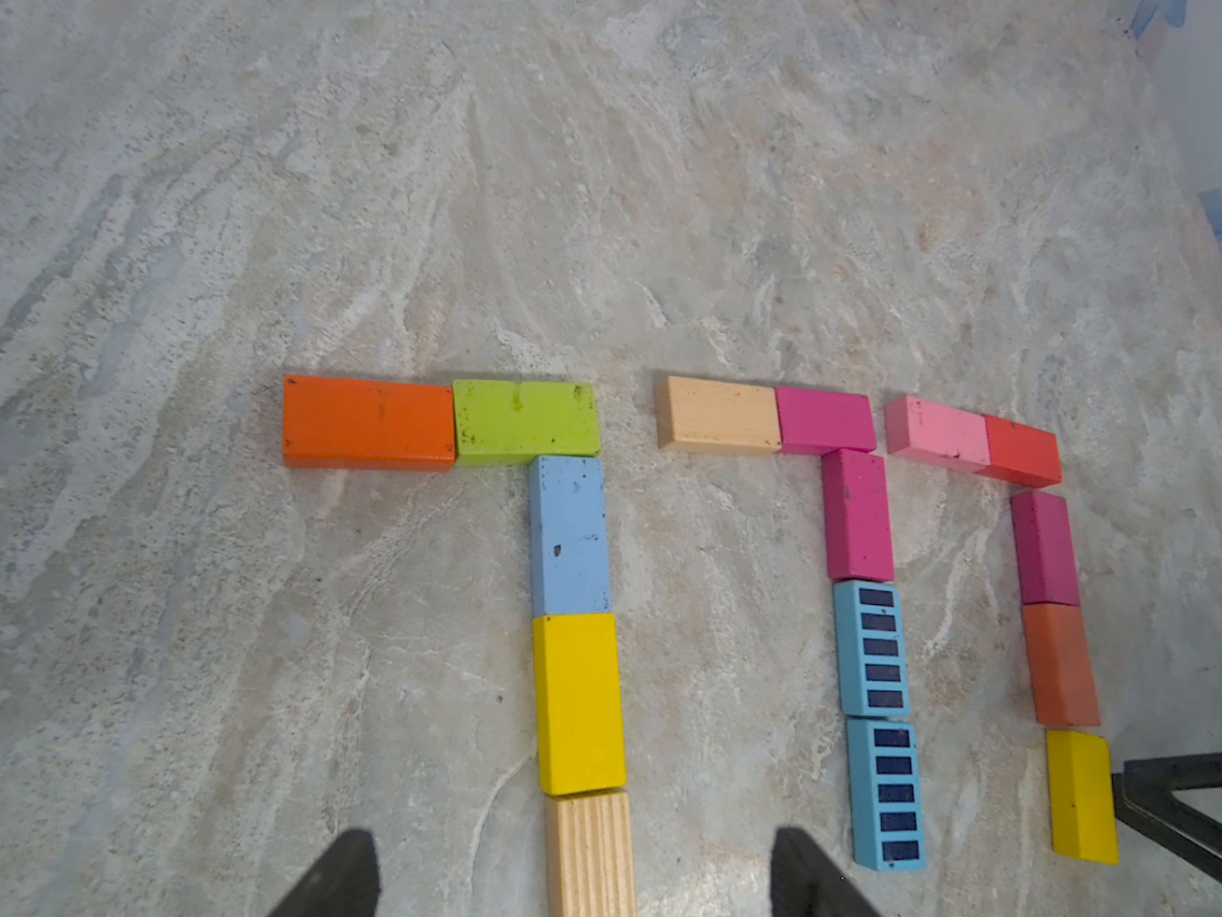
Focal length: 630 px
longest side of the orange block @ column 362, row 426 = 60 mm.
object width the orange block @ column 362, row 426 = 31 mm.
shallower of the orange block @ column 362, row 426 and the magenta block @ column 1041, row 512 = The orange block.
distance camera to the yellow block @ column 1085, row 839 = 316 mm.
